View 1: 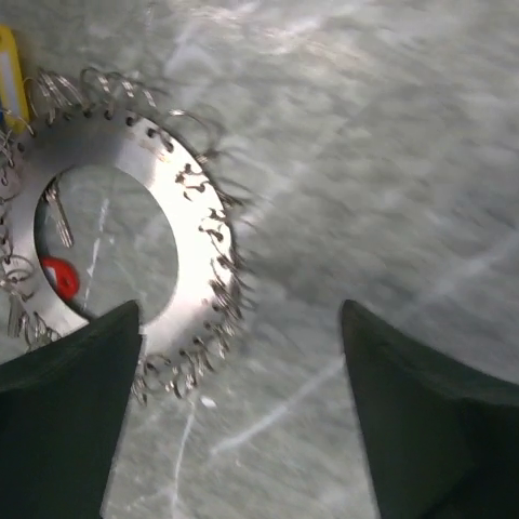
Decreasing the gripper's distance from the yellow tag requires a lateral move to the left.
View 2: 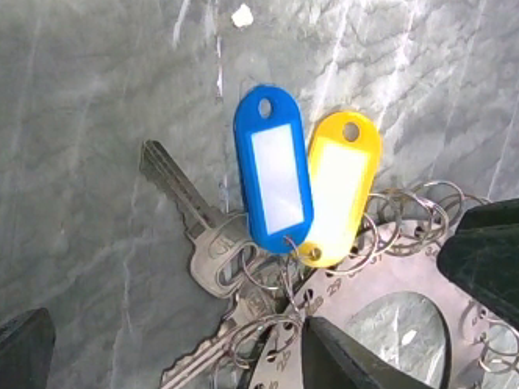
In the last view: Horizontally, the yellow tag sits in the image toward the right.
